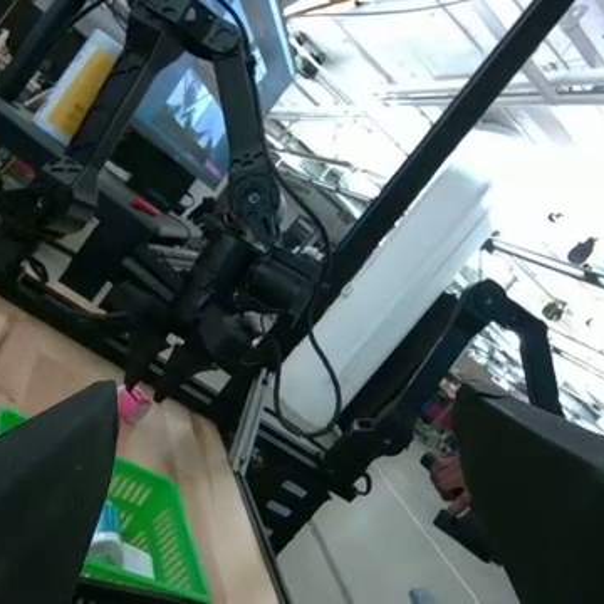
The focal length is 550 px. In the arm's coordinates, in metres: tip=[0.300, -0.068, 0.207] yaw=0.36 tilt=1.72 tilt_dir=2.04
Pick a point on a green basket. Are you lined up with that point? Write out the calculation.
Green basket: at (145, 495)
Where the gripper would land if it went straight down: below the picture
Offset right in the picture ~ 0.041 m
Offset up in the picture ~ 0.282 m
Picture right, in the arm's axes = (cos(yaw), sin(yaw)) = (cos(0.36), sin(0.36)) = (0.936, 0.352)
Picture up, in the arm's axes = (-sin(yaw), cos(yaw)) = (-0.352, 0.936)
Move = offset right * picture right + offset up * picture up = 0.041 * (0.936, 0.352) + 0.282 * (-0.352, 0.936) = (-0.061, 0.278) m
New position = tip + move = (0.300, -0.068) + (-0.061, 0.278) = (0.239, 0.210) m
Length of the move = sqrt((-0.061)**2 + 0.278**2) = 0.285 m
Lined up (within 0.02 m)? 0.285 >= 0.02, so no
